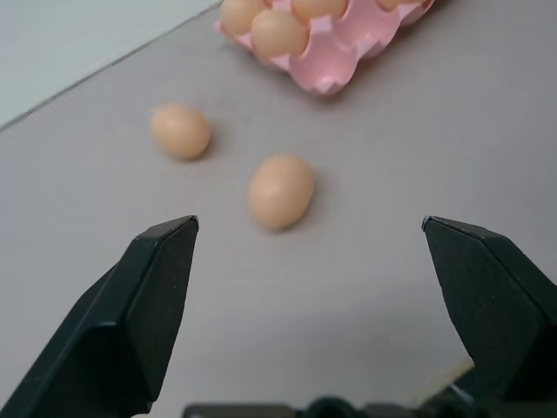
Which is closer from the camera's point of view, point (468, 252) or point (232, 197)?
point (468, 252)

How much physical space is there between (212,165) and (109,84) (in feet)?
0.529

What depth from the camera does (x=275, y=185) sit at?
19.6cm

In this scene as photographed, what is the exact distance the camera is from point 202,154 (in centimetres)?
25.8

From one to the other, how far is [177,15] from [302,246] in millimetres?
294

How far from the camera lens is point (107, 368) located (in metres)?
0.061

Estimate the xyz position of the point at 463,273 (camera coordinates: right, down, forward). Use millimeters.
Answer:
(45, 16, 83)

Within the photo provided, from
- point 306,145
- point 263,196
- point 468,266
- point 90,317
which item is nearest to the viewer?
point 90,317

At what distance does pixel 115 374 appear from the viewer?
0.203 feet

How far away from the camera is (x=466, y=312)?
3.22 inches

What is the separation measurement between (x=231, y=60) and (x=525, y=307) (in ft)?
0.976

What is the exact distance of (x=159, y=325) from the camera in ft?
0.231

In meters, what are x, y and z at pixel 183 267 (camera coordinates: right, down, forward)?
(-0.024, 0.015, 0.088)

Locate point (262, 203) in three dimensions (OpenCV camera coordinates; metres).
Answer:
(-0.009, -0.004, 0.198)

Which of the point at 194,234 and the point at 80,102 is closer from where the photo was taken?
the point at 194,234

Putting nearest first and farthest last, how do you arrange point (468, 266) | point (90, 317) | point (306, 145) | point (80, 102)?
1. point (90, 317)
2. point (468, 266)
3. point (306, 145)
4. point (80, 102)

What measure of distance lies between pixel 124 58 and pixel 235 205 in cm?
22.3

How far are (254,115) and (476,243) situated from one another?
0.216m

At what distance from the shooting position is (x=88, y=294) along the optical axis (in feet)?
0.208

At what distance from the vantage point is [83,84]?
333mm

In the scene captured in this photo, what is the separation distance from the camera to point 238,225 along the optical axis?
222mm

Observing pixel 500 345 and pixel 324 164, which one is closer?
pixel 500 345
